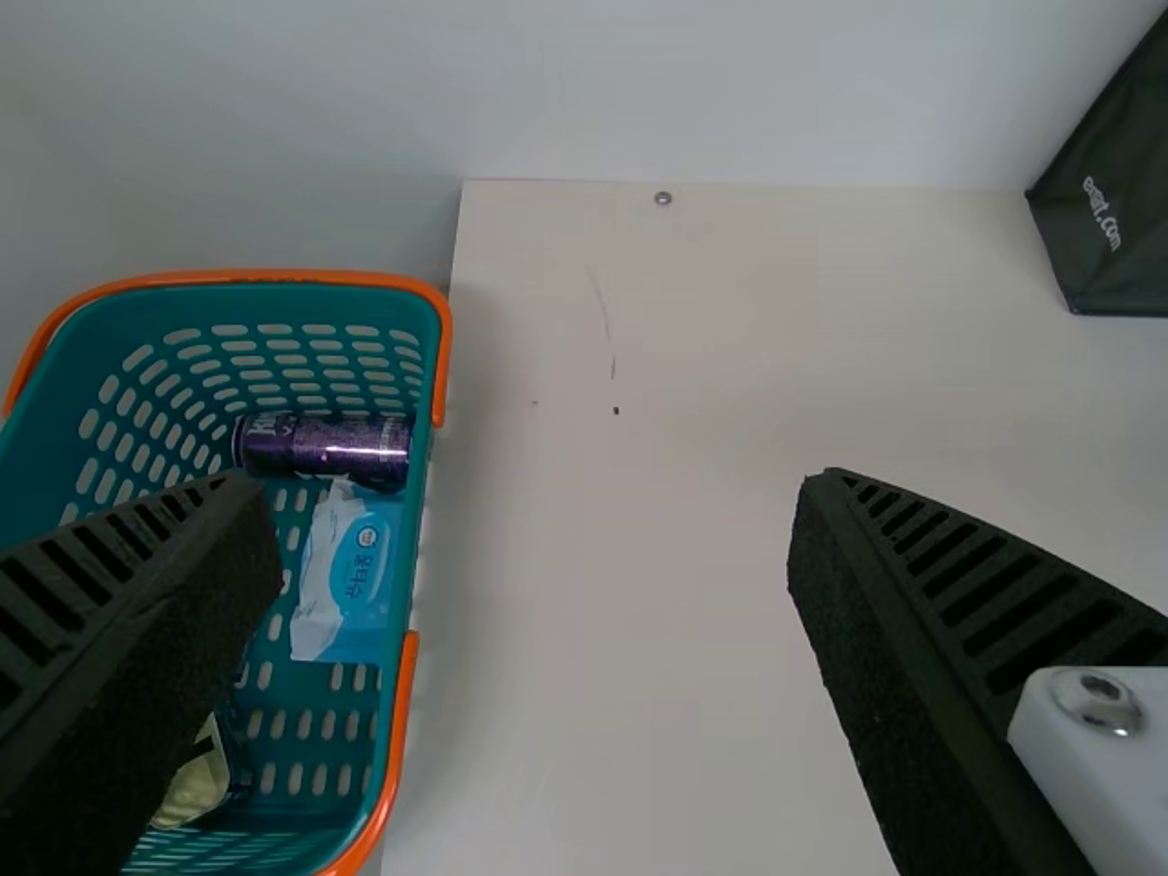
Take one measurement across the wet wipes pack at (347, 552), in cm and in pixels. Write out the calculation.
True span ≈ 13.7 cm
Endpoints: (333, 661), (357, 487)
Span in pixels = sqrt((357 - 333)^2 + (661 - 487)^2) = 176 px
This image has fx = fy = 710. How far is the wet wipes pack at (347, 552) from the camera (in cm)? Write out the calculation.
Depth = focal length * true span / span in pixels = 710 * 13.7 / 176 = 55.3 cm
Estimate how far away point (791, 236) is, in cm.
58.1
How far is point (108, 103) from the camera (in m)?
0.549
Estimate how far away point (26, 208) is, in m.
0.581
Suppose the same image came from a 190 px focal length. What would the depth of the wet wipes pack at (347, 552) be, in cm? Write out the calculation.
Depth = focal length * true span / span in pixels = 190 * 13.7 / 176 = 14.8 cm
